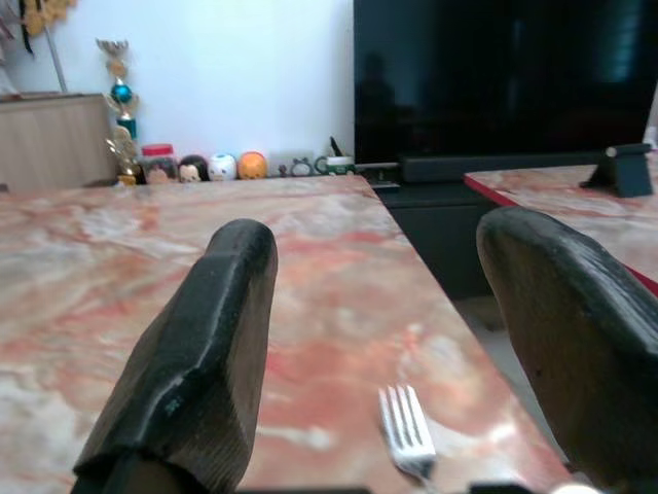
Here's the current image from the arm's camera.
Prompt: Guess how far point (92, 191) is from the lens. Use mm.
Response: 859

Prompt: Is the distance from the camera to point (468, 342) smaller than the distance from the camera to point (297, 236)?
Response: Yep

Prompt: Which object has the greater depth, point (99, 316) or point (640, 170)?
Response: point (640, 170)

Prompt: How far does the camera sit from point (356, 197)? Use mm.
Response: 762

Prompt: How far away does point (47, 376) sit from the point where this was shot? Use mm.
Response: 312

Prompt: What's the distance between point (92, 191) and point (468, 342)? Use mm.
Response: 826

